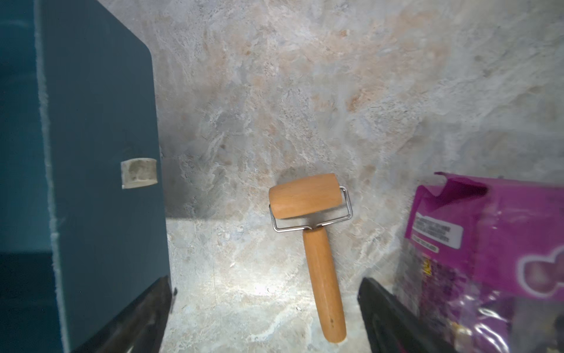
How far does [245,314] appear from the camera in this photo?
0.21 m

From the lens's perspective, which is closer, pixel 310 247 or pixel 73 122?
pixel 73 122

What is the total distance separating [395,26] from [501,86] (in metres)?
0.10

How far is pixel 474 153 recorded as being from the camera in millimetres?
167

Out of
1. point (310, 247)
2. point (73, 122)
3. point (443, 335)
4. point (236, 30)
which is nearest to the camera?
point (73, 122)

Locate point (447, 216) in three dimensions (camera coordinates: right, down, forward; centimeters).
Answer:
(11.3, 2.3, 12.6)

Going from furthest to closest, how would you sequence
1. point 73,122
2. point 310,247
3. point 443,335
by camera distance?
point 310,247
point 443,335
point 73,122

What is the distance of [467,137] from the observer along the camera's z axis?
0.551 feet

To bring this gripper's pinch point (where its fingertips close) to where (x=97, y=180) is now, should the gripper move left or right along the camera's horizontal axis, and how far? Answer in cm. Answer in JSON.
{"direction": "left", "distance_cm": 9.1}

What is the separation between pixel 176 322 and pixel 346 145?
257 mm

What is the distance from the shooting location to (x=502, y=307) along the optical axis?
0.363ft

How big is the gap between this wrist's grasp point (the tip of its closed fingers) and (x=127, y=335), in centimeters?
5.6

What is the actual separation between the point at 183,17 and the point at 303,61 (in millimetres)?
146

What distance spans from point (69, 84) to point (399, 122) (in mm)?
227

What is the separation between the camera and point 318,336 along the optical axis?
192 mm

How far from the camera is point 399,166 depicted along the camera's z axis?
0.585 ft

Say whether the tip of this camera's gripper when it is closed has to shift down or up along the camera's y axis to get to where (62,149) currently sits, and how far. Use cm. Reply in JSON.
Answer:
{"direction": "up", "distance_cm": 6.2}

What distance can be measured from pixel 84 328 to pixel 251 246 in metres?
0.13

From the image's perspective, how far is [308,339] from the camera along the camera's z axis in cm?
19.4

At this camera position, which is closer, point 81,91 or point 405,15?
point 81,91

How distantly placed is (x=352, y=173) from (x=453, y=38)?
0.14 meters

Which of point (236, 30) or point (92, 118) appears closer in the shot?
point (92, 118)

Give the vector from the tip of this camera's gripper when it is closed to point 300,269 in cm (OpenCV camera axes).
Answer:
(2.9, 3.5, 10.0)

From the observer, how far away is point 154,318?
81mm

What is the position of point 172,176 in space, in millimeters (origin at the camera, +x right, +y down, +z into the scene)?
(-111, 0, 224)

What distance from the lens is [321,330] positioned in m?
0.19

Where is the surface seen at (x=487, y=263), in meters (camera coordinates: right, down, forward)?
(0.122, 0.045, 0.111)
